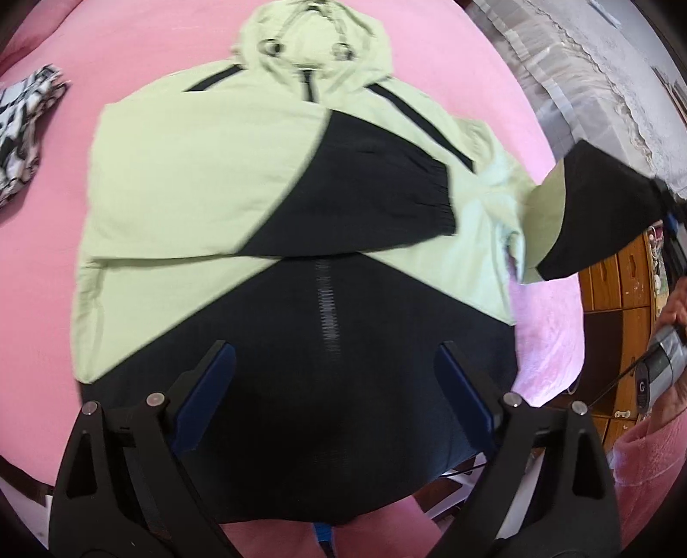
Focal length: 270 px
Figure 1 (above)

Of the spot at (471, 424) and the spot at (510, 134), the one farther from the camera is the spot at (510, 134).
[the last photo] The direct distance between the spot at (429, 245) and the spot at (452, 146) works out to 211 millimeters.
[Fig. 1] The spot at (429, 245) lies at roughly 348 millimeters from the camera.
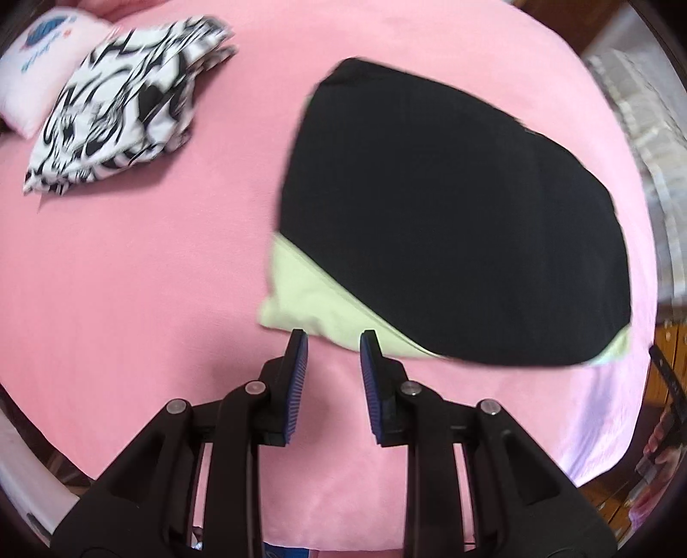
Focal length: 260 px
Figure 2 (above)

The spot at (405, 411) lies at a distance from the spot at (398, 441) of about 10 millimeters.
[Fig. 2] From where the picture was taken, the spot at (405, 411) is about 76 millimeters away.
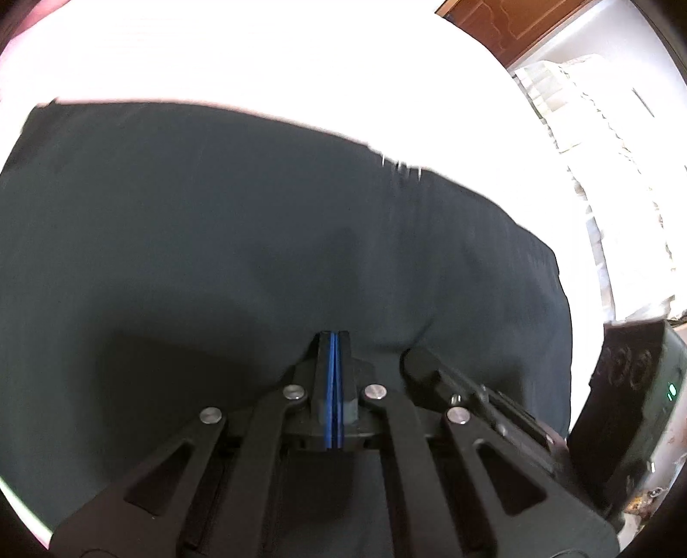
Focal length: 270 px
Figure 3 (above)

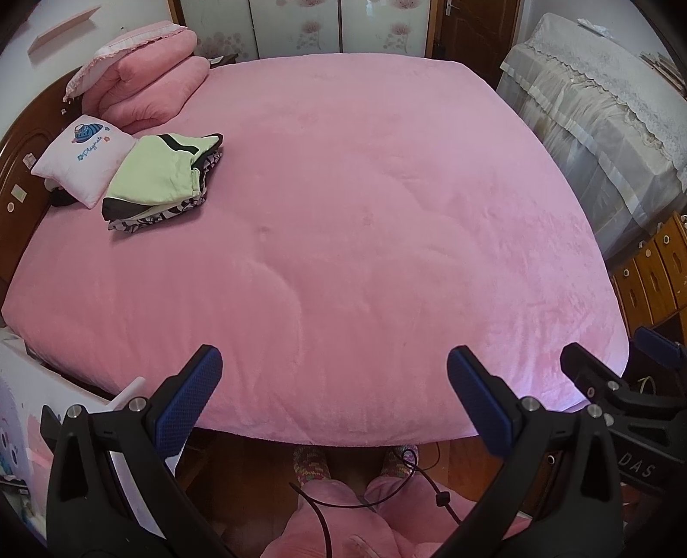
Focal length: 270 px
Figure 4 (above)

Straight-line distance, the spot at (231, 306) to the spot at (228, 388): 151 millimeters.
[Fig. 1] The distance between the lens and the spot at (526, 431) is 55 millimeters.
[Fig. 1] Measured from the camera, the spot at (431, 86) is 423 millimeters away.
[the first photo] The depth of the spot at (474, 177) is 402 millimeters.
